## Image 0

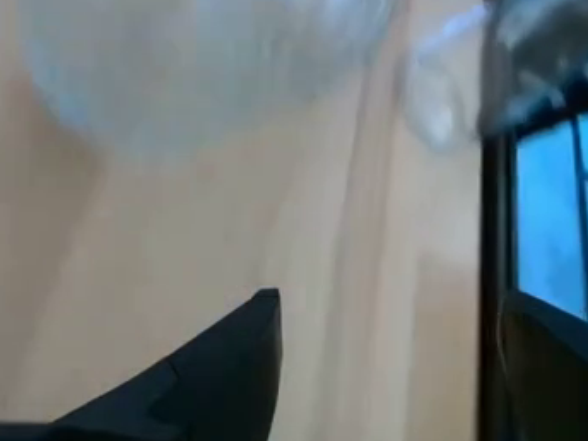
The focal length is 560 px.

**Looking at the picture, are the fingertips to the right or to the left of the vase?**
right

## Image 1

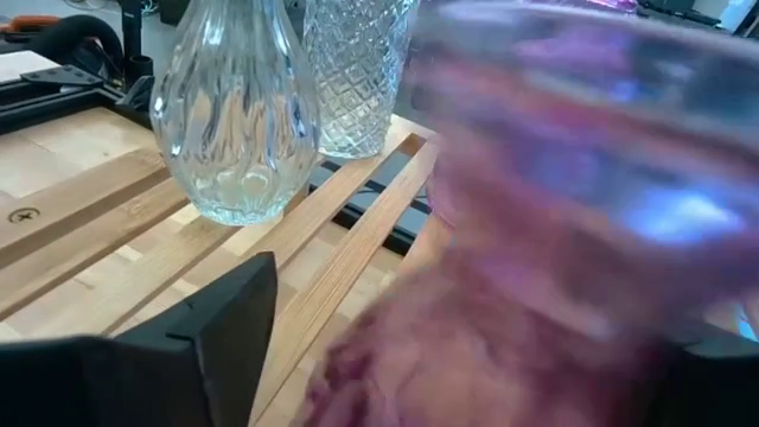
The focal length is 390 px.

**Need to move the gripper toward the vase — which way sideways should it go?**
left

